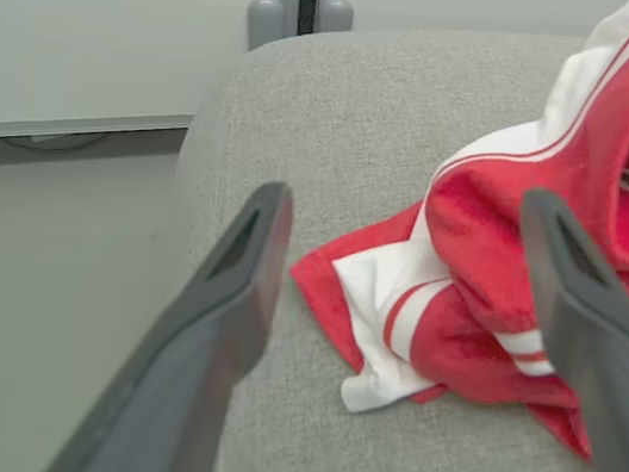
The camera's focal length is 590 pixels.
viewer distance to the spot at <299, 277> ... 0.24 m
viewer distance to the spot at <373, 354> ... 0.20 m
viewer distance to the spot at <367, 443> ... 0.20 m
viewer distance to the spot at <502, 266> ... 0.17 m
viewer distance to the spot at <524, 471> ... 0.19 m
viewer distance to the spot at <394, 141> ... 0.30 m
